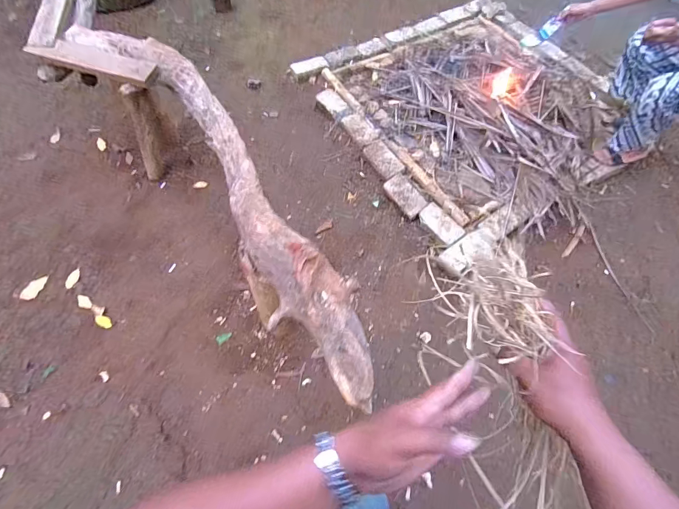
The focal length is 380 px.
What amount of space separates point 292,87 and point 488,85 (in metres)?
1.091

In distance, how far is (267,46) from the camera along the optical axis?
2.419 metres

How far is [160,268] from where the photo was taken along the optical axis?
159.9cm

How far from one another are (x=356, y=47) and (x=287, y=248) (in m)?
1.929

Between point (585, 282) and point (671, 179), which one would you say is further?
point (671, 179)

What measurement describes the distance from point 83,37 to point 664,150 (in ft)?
9.347

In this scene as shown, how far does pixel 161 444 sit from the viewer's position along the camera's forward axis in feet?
4.187

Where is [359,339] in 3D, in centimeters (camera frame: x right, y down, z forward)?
(5.1, 21.9, 97.6)

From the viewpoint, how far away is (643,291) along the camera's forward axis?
5.363 ft

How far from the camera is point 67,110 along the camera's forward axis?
1974 mm

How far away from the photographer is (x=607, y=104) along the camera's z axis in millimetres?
2251

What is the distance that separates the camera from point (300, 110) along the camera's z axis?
2.110 meters

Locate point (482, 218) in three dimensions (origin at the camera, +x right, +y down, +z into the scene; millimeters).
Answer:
(642, -162, 1697)

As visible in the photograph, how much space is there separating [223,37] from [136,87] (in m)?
1.217

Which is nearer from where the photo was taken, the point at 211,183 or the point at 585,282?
the point at 585,282

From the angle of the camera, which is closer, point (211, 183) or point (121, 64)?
point (121, 64)

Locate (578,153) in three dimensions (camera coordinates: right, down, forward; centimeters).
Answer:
(112.8, -47.4, 178.5)

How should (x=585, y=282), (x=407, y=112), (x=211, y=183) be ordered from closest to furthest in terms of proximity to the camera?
(x=585, y=282)
(x=211, y=183)
(x=407, y=112)

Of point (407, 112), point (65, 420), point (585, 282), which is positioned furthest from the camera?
point (407, 112)

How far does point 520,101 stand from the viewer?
1.808 m

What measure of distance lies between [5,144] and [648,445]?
124.29 inches

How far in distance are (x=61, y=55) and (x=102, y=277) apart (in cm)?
83.7

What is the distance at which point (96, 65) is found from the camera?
1414mm
